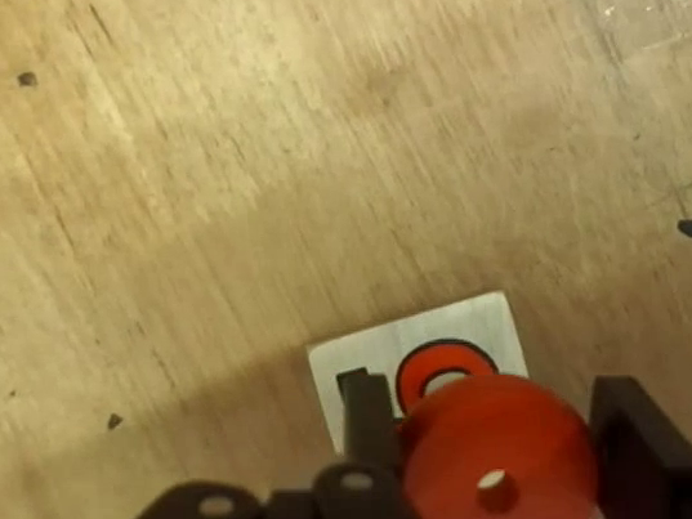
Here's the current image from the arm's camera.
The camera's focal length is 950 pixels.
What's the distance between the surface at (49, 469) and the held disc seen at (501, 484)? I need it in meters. roughly 0.14 m
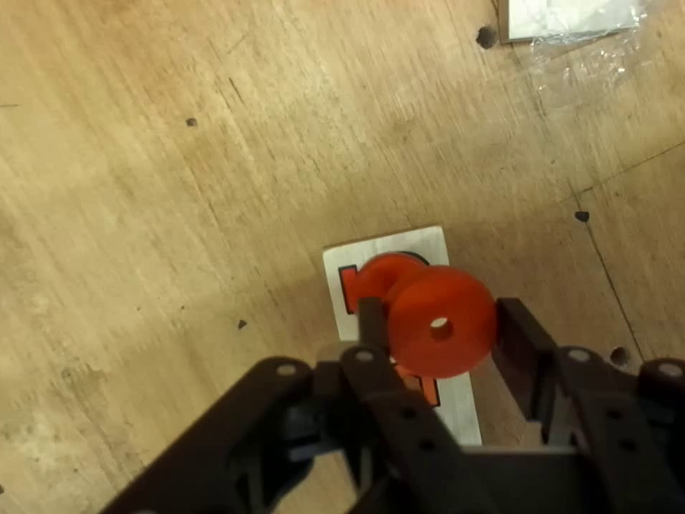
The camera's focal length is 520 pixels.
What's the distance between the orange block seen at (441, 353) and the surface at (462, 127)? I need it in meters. roughly 0.11 m
